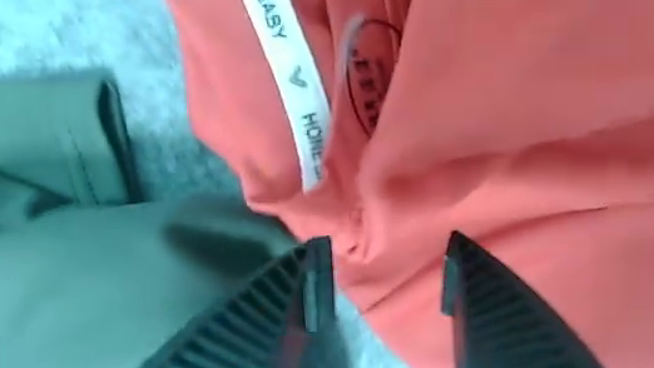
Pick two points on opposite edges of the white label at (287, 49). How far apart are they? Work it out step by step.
Actual size ≈ 1.0 cm
Opposite edges: (266, 57), (307, 42)
Size in the image = sqrt((307 - 266)^2 + (57 - 42)^2) = 44 px
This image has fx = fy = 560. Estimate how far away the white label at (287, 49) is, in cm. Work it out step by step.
Depth = focal length * actual size / size in the image = 560 * 1.0 / 44 = 12.7 cm
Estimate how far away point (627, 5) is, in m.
0.143
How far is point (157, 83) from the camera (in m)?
0.163
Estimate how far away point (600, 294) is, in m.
0.169
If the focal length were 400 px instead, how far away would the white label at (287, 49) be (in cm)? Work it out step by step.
Depth = focal length * actual size / size in the image = 400 * 1.0 / 44 = 9.1 cm
